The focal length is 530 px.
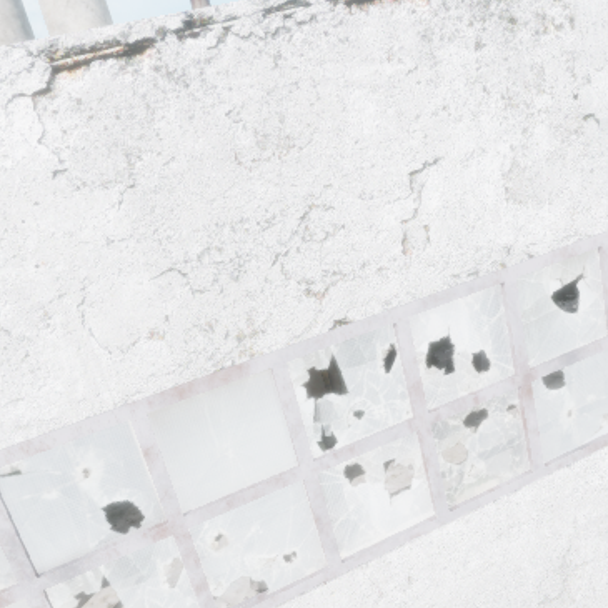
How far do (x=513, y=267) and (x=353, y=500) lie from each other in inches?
277

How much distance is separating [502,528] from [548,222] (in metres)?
3.38

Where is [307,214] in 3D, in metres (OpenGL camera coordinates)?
(0.02, 0.77, -4.74)

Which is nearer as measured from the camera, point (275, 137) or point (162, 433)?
point (275, 137)

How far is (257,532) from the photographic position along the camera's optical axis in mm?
10639

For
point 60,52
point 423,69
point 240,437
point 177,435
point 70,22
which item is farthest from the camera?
point 70,22

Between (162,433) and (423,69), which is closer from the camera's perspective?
(423,69)

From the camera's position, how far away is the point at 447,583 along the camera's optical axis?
580cm

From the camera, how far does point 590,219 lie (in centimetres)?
589

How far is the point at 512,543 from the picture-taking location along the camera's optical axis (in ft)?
19.9

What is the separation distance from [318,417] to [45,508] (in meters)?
6.16

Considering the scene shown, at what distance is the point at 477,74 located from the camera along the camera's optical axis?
5.19m

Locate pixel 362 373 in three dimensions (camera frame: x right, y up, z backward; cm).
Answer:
(135, -169, -1266)

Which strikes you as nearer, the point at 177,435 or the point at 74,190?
the point at 74,190

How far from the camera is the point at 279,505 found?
11399 millimetres

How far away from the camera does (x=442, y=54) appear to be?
5.04 meters

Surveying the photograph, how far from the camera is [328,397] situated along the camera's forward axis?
1195cm

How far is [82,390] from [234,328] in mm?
1351

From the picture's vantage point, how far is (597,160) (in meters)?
5.82

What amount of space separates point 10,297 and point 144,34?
2.24 meters

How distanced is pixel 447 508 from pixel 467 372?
907 centimetres

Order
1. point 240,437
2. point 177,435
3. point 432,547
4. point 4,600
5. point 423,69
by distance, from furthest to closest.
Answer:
point 177,435 > point 240,437 > point 432,547 > point 423,69 > point 4,600

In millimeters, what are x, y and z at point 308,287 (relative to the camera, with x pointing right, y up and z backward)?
(32, 138, -4822)
